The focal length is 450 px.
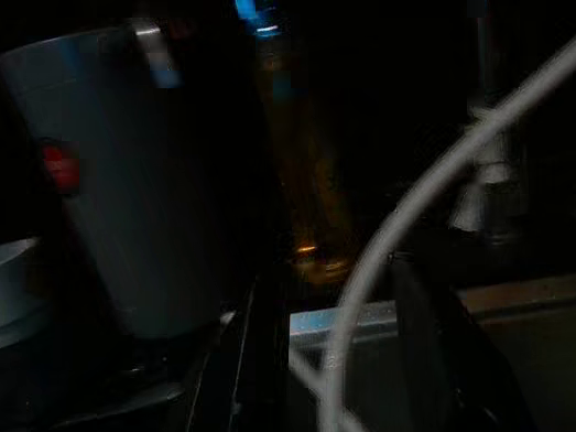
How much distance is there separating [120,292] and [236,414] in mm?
323

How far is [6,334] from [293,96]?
328 mm

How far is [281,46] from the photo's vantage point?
0.34m

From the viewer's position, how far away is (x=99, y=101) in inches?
11.87

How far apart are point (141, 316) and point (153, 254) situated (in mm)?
58

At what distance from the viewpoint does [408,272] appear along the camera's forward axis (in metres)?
0.10

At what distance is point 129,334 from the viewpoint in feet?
1.25

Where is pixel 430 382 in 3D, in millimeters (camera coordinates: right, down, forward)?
(24, 29, 76)

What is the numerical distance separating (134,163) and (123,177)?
13 mm

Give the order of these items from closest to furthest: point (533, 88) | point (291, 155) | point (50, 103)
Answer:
point (533, 88) < point (50, 103) < point (291, 155)

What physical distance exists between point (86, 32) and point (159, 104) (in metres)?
0.06

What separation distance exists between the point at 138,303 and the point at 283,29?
0.24 m

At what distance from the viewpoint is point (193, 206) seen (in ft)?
1.14

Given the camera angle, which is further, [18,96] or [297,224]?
[297,224]

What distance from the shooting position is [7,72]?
0.30 meters

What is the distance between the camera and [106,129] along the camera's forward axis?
0.31m

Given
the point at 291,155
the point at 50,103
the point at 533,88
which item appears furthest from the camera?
the point at 291,155

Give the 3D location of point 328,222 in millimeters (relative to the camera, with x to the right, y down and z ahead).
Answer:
(35, 5, 381)

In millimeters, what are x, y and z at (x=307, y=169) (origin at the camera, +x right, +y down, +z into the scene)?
(16, -39, 365)

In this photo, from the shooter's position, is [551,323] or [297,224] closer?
[551,323]

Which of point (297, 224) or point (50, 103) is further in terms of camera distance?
point (297, 224)

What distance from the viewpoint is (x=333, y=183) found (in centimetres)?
37.1

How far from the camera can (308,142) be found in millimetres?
358
